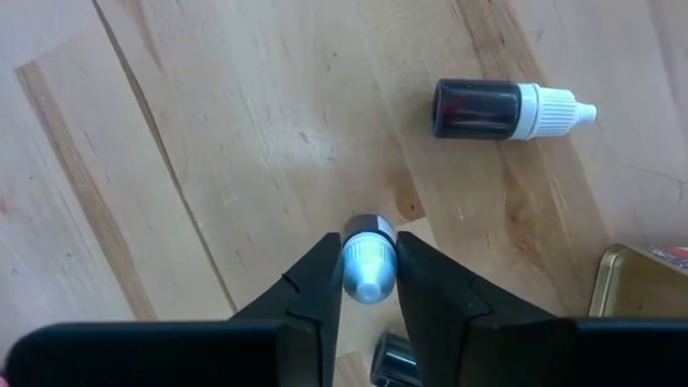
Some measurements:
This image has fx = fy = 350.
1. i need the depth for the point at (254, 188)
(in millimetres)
Depth: 135 millimetres.
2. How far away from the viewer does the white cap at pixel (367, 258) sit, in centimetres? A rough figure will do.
Somewhere near 9 centimetres.
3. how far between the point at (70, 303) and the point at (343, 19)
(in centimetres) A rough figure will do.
About 17 centimetres, straight-line.
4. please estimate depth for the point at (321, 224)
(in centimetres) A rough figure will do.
About 13 centimetres.
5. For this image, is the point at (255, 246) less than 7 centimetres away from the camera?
no
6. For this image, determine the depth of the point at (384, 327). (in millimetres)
Around 139 millimetres.
